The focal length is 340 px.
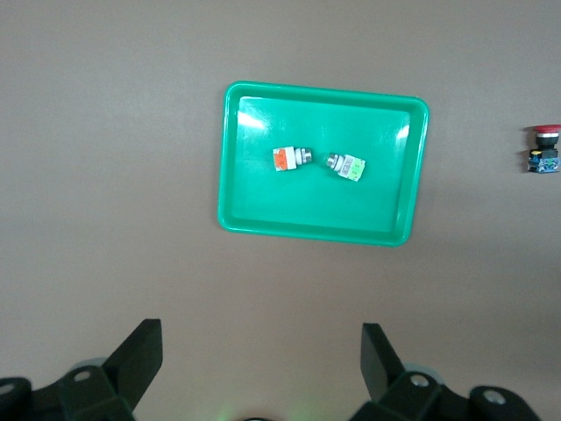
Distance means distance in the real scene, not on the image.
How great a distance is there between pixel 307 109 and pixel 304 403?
0.578m

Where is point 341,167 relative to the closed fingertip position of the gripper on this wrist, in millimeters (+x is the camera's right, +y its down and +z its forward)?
(107, -141, 404)

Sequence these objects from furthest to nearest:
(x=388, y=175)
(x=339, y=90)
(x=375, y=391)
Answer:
(x=388, y=175), (x=339, y=90), (x=375, y=391)

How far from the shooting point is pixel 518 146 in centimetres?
58.7

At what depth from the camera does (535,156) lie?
1.865ft

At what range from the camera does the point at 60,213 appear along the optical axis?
0.622 metres

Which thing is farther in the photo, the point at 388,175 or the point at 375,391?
the point at 388,175

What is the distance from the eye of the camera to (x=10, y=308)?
0.661 m

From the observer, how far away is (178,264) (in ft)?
2.095

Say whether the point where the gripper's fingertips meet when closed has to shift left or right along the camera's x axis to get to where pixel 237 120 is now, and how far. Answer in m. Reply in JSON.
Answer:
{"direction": "left", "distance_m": 0.068}

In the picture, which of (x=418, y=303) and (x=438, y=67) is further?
(x=418, y=303)

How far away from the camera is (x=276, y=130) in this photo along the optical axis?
58.7cm

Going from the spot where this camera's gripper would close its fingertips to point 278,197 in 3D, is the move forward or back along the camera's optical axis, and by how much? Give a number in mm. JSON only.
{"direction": "forward", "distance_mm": 446}

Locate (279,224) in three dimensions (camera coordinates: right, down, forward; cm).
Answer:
(-0.7, 1.9, 61.4)

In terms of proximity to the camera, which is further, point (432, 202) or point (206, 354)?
point (206, 354)

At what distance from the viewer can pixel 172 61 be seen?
1.863ft

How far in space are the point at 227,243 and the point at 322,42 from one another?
1.257ft

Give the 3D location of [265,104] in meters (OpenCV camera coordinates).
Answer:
(-0.031, -0.186, 0.579)

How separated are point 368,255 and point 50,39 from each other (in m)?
0.663

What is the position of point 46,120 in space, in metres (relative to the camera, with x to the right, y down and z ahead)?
(-0.416, -0.164, 0.590)

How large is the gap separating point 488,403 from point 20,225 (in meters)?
0.765

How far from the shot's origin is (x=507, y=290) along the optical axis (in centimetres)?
63.9

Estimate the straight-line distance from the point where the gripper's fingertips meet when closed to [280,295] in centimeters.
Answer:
49.2

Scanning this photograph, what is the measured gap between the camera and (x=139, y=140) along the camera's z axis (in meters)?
0.594

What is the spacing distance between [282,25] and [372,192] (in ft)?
1.043

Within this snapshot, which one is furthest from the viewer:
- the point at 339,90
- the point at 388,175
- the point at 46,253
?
the point at 46,253

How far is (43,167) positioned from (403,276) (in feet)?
2.258
